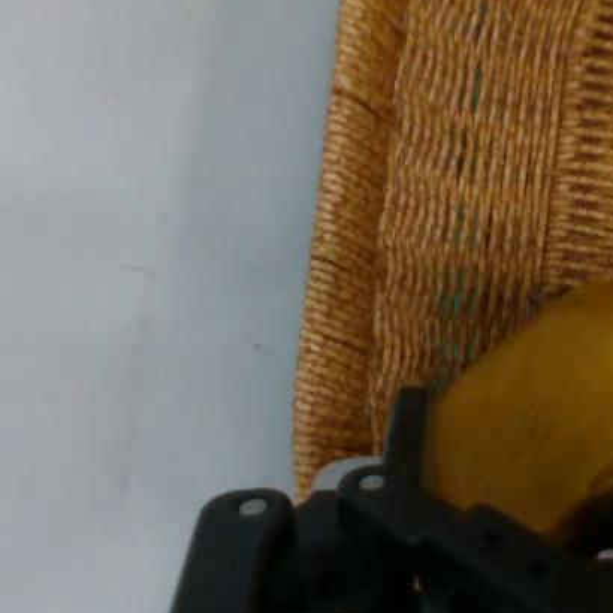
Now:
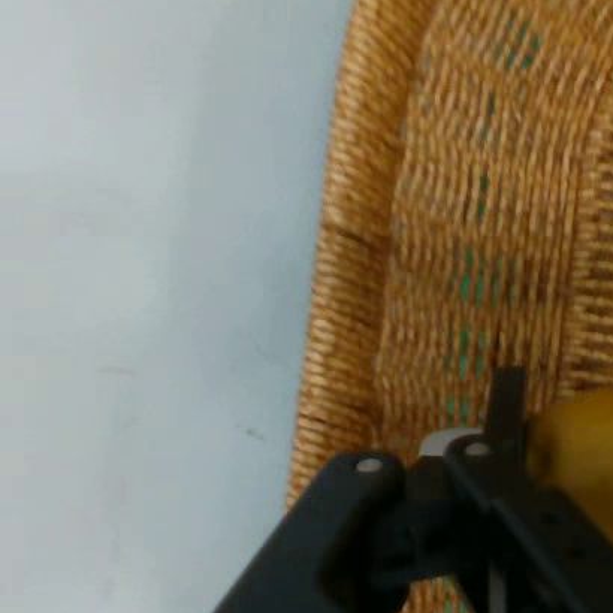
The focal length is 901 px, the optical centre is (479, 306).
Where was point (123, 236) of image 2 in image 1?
[146, 151]
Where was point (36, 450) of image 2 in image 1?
[65, 350]
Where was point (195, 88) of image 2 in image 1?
[213, 14]
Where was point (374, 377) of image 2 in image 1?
[380, 235]
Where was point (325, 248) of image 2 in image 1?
[335, 111]
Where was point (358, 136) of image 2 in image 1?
[365, 14]
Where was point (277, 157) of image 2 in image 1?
[289, 73]
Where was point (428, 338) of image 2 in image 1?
[428, 209]
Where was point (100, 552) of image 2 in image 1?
[125, 440]
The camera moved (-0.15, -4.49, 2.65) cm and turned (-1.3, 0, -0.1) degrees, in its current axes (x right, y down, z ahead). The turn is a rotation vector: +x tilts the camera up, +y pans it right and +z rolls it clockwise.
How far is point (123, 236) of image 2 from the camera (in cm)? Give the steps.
Same point in image 1: (146, 151)
Lens distortion: small
With the camera's turn undone = (146, 151) rotated by (1.3, 0, 0.1) degrees = (145, 129)
Disparity in y = 129 - 236 = -107 px
Pixels from centre = 129 - 306 = -177 px
Depth = (focal length × move down - pixels from centre × move ahead) / disparity = (901 × (-4.49) - (-177) × 2.65) / (-107) = (-4045.49 - (-469.05)) / (-107) = -3576.44 / (-107) = 33.4 cm
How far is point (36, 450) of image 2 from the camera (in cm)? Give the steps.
Same point in image 1: (65, 350)
Lens distortion: small
With the camera's turn undone = (65, 350) rotated by (1.3, 0, 0.1) degrees = (65, 329)
Disparity in y = 329 - 450 = -121 px
Pixels from centre = 329 - 306 = 23 px
Depth = (focal length × move down - pixels from centre × move ahead) / disparity = (901 × (-4.49) - 23 × 2.65) / (-121) = (-4045.49 - 60.95) / (-121) = -4106.44 / (-121) = 33.9 cm
